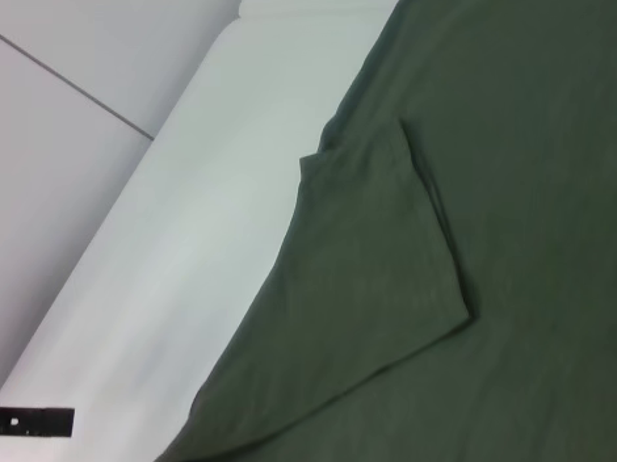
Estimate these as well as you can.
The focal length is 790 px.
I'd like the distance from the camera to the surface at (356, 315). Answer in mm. 481 millimeters
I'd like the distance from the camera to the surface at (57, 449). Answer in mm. 675 millimeters
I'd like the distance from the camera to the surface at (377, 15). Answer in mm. 644 millimeters
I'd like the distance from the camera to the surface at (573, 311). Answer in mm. 374 millimeters
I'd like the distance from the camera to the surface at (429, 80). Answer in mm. 546 millimeters
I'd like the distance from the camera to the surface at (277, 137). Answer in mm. 665 millimeters
